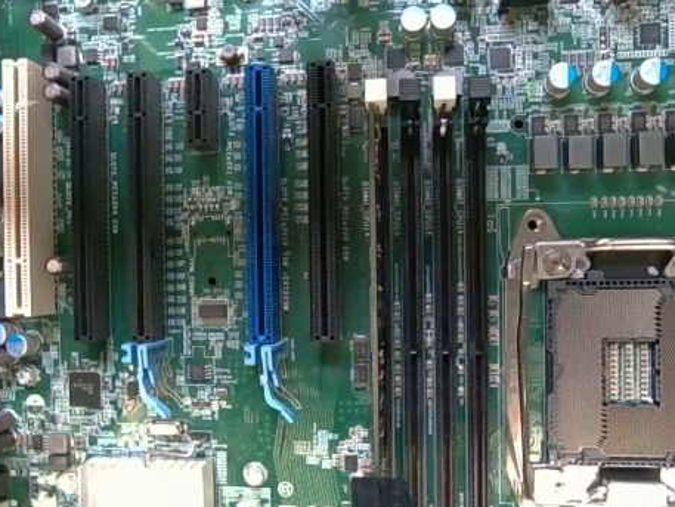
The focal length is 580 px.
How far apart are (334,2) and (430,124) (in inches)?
2.11

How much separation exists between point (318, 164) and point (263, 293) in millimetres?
46

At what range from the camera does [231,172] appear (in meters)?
0.201

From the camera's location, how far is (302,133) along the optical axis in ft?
0.649

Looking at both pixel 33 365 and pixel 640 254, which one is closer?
pixel 640 254

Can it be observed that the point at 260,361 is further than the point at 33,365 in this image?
No

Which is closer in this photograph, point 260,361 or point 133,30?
point 260,361

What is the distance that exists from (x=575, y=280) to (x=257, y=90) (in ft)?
0.389

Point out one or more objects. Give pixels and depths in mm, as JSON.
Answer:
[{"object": "empty processor socket", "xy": [629, 359], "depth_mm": 182}]

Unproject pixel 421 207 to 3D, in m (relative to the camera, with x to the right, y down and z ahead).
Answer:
(0.027, -0.015, 0.190)

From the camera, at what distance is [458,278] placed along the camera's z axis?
0.618 ft

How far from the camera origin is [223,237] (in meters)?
0.200

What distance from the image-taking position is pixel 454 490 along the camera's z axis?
0.187m

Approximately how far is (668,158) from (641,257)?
0.103ft

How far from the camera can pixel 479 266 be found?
188 millimetres

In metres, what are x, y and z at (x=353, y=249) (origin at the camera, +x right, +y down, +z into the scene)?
(0.005, -0.001, 0.194)

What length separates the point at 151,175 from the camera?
198mm

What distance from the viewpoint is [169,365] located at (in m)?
0.201
